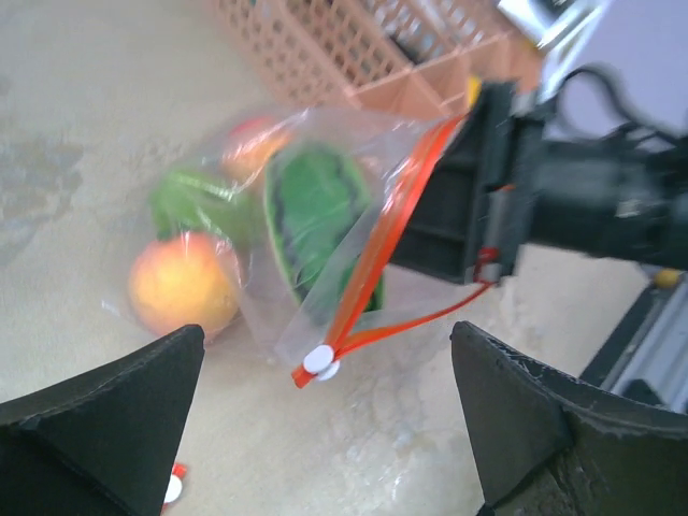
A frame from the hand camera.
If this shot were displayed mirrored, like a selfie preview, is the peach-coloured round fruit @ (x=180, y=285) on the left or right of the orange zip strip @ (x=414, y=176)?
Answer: right
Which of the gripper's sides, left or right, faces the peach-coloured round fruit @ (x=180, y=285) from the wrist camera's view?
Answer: left
